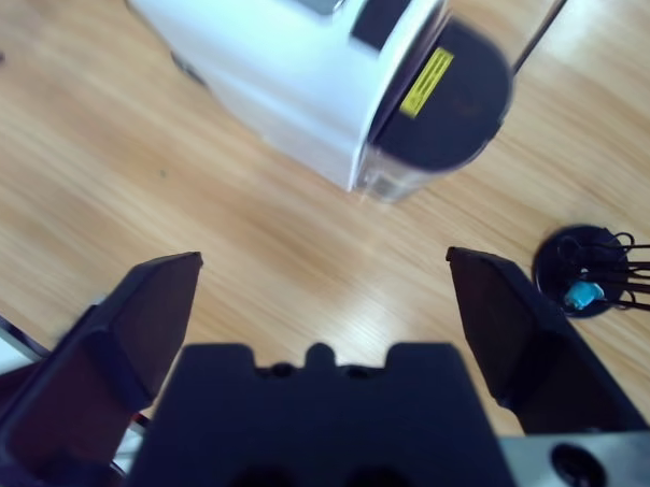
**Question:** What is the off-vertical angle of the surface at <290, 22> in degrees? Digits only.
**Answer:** 49

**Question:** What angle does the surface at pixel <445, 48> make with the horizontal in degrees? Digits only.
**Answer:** 1

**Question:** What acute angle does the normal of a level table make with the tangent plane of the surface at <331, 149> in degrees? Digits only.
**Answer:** 0

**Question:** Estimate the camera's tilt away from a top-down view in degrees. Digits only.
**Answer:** 3

